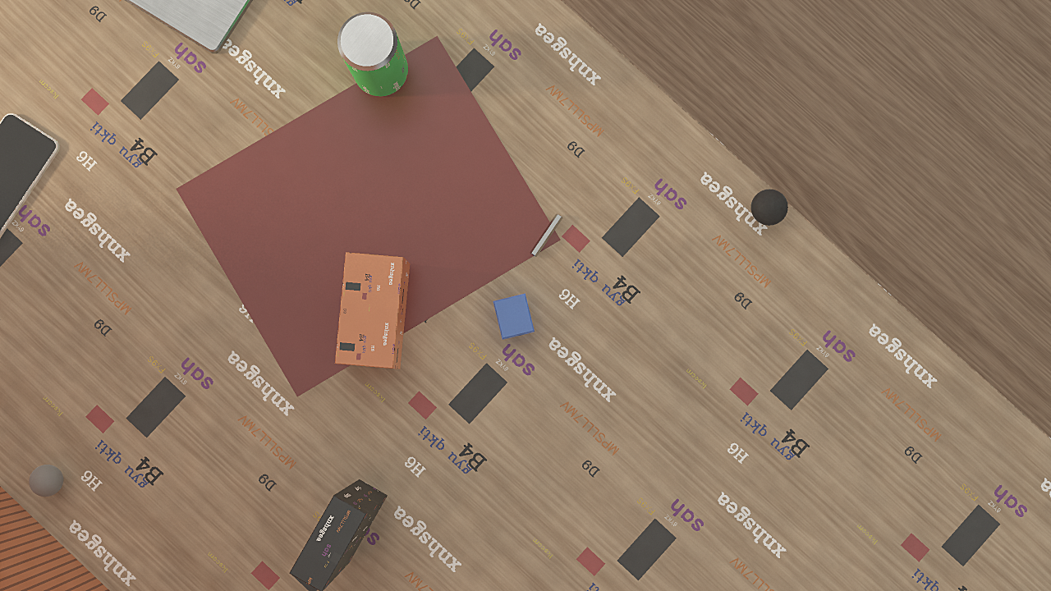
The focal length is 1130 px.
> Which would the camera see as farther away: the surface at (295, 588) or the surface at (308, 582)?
The surface at (295, 588).
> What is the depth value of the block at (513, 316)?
Around 4.3 ft.
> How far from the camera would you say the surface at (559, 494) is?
Around 4.4 ft.
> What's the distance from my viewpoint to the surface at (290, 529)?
Around 4.3 ft.
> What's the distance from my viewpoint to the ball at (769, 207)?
Around 4.3 ft.
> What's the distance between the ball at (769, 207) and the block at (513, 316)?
Around 1.1 ft.
